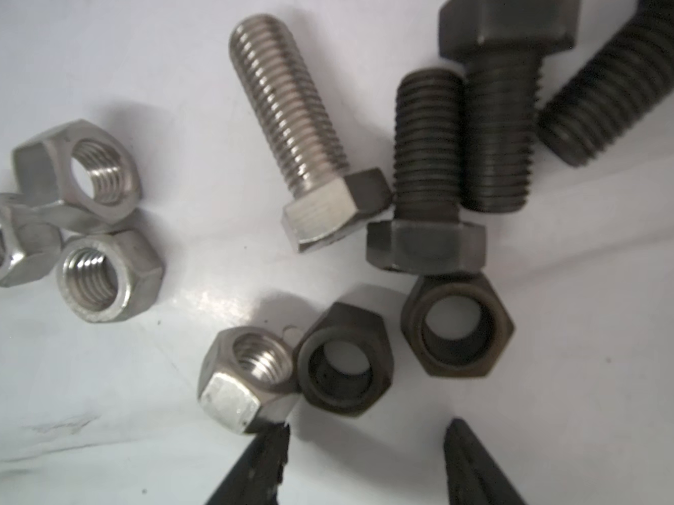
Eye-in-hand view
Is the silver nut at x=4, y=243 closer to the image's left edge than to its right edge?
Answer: yes
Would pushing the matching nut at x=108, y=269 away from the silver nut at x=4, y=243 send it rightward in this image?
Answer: yes
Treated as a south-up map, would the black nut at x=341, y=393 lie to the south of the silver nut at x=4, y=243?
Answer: no
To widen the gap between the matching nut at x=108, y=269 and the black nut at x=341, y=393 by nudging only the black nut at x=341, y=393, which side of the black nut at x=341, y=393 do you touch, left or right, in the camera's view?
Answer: left
